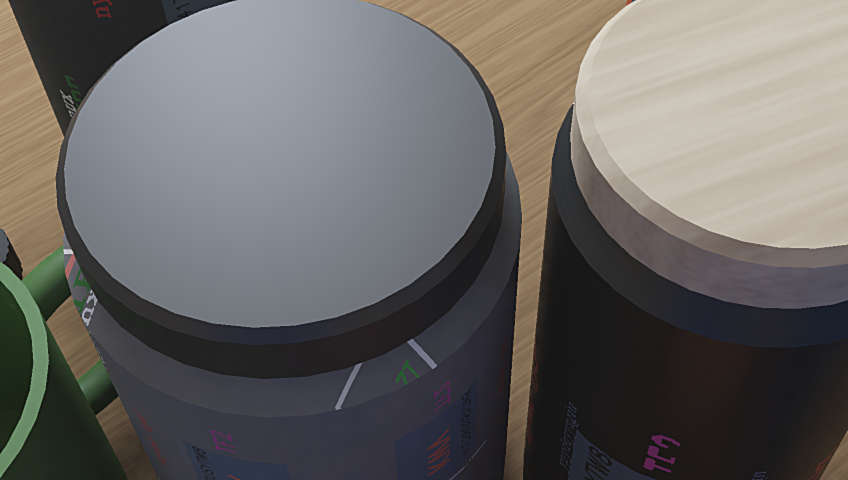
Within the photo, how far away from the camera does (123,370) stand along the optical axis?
0.700 feet

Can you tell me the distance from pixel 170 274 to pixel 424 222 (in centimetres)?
4.2

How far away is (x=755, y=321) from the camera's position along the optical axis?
0.188 metres

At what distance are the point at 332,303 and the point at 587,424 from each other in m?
0.066

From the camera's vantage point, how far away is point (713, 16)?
0.202m

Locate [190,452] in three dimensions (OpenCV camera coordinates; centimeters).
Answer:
(-4.3, 3.9, 22.7)

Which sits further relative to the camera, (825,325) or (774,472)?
(774,472)

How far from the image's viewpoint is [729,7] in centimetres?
20.3

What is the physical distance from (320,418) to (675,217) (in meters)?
0.070

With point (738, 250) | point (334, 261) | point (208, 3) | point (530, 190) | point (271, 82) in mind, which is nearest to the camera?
point (738, 250)

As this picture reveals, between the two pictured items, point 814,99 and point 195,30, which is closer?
point 814,99

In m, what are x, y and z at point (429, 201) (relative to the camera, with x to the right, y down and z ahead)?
(0.001, -0.006, 0.206)

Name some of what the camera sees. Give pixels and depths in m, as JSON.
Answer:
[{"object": "mug", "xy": [55, 396], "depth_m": 0.246}]

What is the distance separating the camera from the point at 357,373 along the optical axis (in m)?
0.206

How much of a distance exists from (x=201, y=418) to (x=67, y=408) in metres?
0.056

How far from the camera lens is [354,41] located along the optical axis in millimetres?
228

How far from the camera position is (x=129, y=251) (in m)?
0.201

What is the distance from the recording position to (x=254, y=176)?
21.0cm
